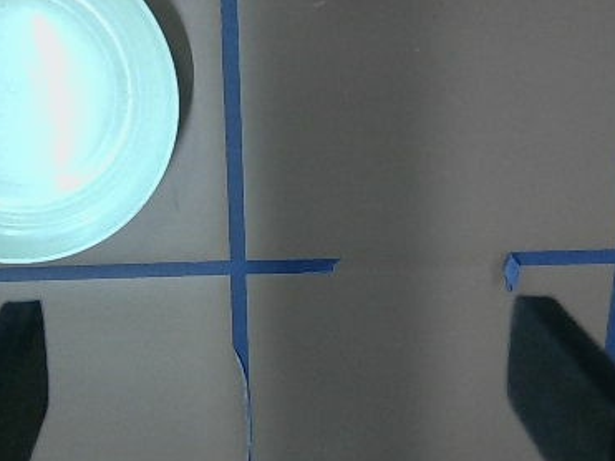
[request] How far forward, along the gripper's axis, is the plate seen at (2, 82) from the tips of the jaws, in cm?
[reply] 29.5 cm.
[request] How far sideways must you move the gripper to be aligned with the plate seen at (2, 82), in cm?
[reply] 14.5 cm left.
